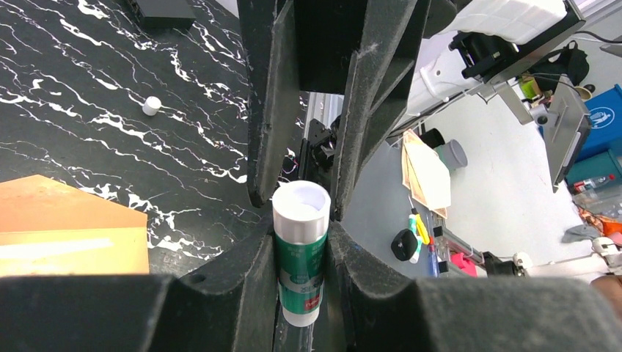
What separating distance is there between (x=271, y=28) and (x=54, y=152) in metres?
0.377

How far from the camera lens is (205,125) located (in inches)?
20.59

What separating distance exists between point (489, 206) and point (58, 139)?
2579 millimetres

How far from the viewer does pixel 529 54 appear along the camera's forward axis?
39.0 centimetres

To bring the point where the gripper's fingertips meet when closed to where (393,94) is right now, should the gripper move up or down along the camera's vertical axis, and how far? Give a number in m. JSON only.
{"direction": "up", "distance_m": 0.059}

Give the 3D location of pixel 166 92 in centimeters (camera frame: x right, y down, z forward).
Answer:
(-21.9, -13.6, 49.7)

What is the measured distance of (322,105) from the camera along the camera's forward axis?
786 mm

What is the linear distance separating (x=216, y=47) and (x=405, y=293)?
66.5 centimetres

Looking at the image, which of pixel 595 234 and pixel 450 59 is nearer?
pixel 450 59

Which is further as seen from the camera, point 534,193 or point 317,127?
point 534,193

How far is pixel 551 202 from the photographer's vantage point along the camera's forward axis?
2.068m

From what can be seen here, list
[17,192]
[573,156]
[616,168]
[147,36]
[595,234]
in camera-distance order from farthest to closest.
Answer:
[616,168] → [595,234] → [573,156] → [147,36] → [17,192]

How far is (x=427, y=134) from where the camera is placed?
291.4 centimetres

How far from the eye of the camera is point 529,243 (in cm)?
205.3

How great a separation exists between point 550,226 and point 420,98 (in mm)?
2103

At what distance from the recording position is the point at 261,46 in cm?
11.2

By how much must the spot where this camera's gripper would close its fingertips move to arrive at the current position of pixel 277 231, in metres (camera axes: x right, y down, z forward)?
(-0.007, 0.001, -0.037)

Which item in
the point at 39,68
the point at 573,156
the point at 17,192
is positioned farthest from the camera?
the point at 573,156

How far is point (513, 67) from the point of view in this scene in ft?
1.371

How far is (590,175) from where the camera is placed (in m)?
2.052

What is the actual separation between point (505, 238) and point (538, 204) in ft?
1.014

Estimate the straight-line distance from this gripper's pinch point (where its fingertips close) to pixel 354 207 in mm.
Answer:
571

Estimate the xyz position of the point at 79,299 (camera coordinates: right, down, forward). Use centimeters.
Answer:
(-2.3, 1.2, 3.2)

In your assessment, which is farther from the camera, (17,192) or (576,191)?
(576,191)

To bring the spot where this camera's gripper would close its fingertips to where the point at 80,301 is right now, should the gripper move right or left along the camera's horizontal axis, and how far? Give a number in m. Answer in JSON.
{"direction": "left", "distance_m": 0.020}

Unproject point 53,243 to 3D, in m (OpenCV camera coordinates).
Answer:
(-0.263, 0.067, 0.327)

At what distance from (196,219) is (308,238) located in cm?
37.4
